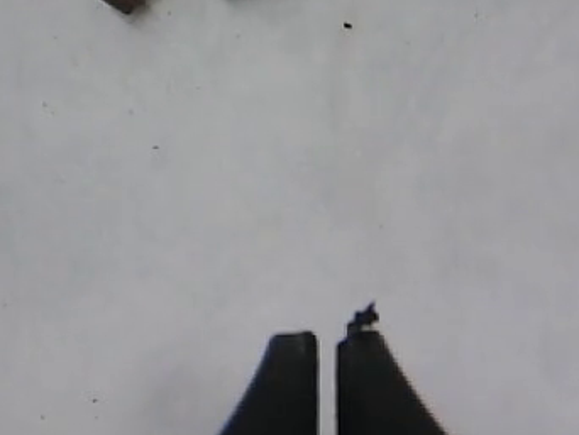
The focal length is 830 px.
[request] What distance separates the surface at (x=501, y=378) from the surface at (x=231, y=376)? No need to be exact.
[reply] About 11 centimeters.
[request] So how far away from us is the surface at (x=181, y=127) in this picture? No need to be exact.
[reply] The surface at (x=181, y=127) sits about 35 centimeters away.
[request] So how far away from us is the surface at (x=456, y=217) in this picture? No need to be exact.
[reply] I'd say 33 centimeters.
[request] What distance separates the surface at (x=327, y=131) from the camera? No need to be exact.
[reply] It's about 34 centimeters away.
[request] How far away does the surface at (x=351, y=408) sit from the point where this was shot? No need to be exact.
[reply] 10 centimeters.
[request] does the camera sit more than 75 centimeters from the surface at (x=231, y=376)
[reply] Nope
